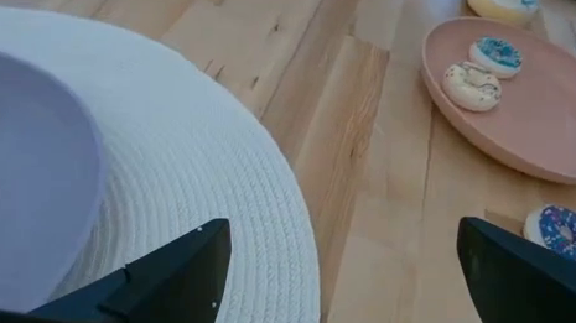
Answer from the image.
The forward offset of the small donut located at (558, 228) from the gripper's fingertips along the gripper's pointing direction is one hundred twenty-eight millimetres.
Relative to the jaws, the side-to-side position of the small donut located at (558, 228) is one hundred forty-five millimetres to the right.
